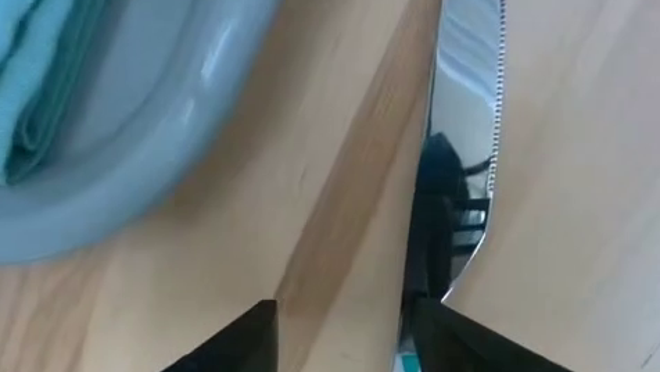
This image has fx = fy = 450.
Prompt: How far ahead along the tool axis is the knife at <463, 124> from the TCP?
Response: I'd say 0.7 centimeters.

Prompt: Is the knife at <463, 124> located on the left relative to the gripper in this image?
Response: No.

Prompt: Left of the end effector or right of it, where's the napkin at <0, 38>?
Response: Looks like left.

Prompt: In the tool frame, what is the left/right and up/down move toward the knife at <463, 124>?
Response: Move the gripper 2.4 centimeters right and 4.6 centimeters up.

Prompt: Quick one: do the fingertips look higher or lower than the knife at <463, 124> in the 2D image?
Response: In the 2D image, the fingertips appear lower than the knife at <463, 124>.

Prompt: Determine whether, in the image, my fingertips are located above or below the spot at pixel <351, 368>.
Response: In the image, the fingertips are above the spot at pixel <351, 368>.

